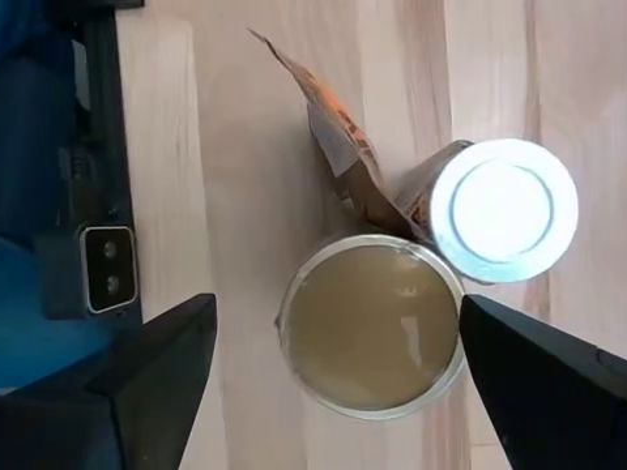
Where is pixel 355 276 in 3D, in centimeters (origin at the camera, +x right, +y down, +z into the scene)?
(1.3, 1.3, 12.9)

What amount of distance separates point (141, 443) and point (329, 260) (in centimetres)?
7.6

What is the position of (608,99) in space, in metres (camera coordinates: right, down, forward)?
(0.157, -0.072, 0.230)

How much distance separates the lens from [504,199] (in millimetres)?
129

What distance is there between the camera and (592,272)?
9.21 inches

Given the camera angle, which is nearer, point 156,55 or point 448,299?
point 448,299

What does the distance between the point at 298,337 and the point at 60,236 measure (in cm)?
13.5

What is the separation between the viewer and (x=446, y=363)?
128 mm

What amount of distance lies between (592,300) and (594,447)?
0.201 meters

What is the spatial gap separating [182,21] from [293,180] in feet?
0.365

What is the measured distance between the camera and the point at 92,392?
58 mm

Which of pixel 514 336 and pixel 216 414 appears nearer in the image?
pixel 514 336

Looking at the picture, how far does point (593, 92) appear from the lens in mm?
230

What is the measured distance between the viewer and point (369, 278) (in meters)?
0.129

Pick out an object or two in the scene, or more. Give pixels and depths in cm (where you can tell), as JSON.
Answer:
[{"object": "white-lidded jar", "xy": [503, 208], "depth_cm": 12.9}, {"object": "tan-topped jar", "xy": [369, 324], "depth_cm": 12.9}, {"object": "brown packet", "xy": [335, 144]}]

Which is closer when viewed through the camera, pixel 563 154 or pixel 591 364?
pixel 591 364

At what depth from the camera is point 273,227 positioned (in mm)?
241

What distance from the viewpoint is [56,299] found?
0.194 metres
